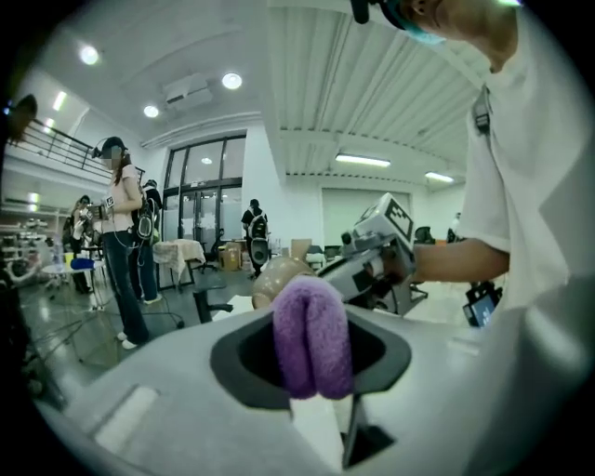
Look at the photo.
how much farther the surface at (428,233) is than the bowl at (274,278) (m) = 1.53
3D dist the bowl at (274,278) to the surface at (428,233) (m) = 2.41
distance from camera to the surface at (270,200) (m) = 4.07
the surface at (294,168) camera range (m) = 3.67
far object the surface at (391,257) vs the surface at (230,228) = surface at (230,228)
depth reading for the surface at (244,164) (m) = 3.94
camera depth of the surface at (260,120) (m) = 3.91
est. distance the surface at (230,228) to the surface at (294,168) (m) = 2.71
